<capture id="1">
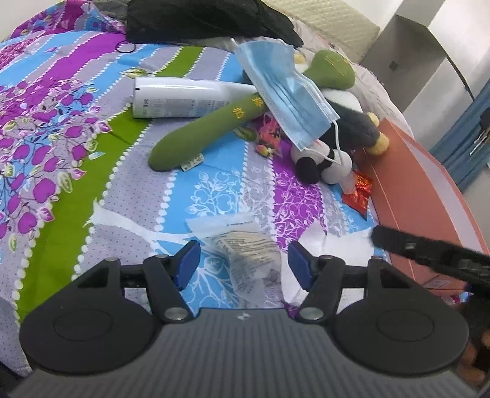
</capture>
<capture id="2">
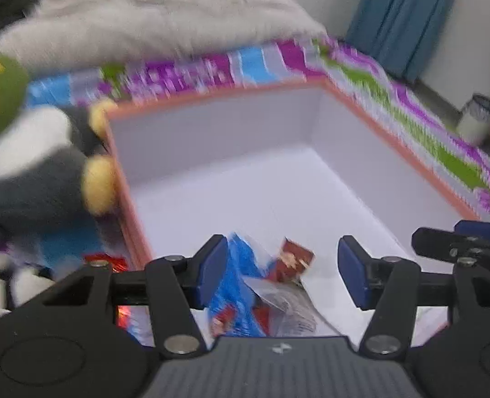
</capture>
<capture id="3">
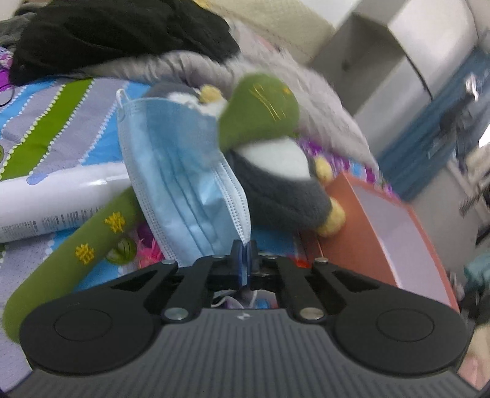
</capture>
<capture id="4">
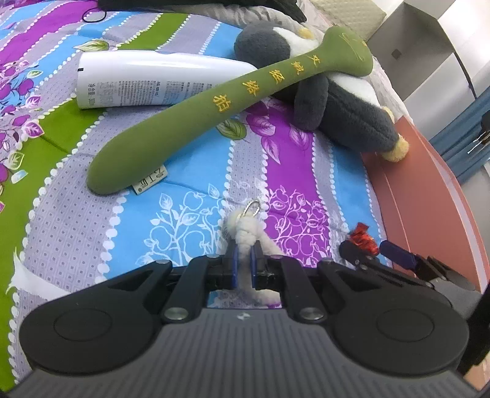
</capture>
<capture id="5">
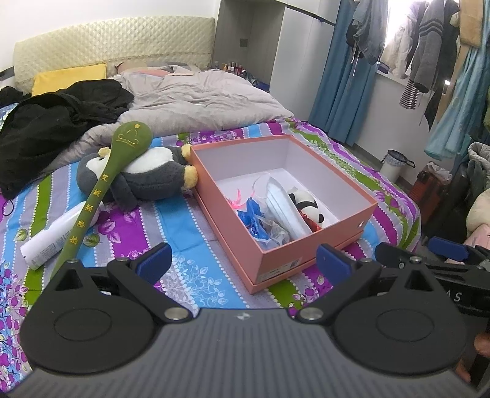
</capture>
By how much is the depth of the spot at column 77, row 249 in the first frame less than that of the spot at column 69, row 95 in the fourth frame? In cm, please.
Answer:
2.3 centimetres.
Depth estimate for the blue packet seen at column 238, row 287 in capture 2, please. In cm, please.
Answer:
Approx. 29.5 centimetres.
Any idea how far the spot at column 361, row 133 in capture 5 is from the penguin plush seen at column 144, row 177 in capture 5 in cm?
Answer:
Approx. 245.3 centimetres.
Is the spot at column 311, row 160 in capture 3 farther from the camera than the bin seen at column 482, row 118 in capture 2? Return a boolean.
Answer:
False
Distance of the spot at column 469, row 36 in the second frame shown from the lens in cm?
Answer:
Approx. 164.6 centimetres.
